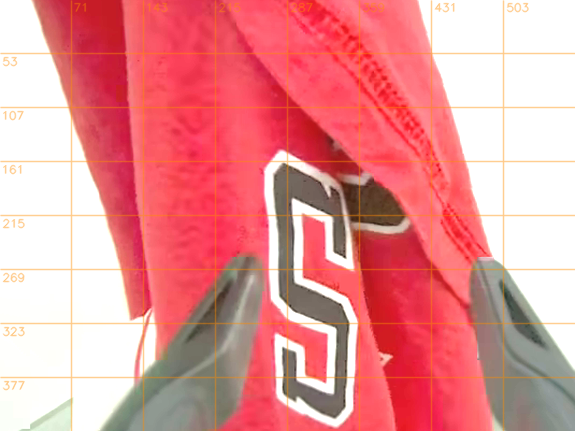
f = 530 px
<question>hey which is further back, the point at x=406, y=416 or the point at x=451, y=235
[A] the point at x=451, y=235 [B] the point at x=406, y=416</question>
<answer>[B]</answer>
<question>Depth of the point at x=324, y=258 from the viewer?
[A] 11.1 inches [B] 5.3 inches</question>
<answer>[B]</answer>
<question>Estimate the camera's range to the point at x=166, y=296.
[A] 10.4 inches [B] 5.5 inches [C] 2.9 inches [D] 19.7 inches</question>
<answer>[B]</answer>
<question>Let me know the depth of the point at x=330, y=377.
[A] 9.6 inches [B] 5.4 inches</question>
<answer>[B]</answer>
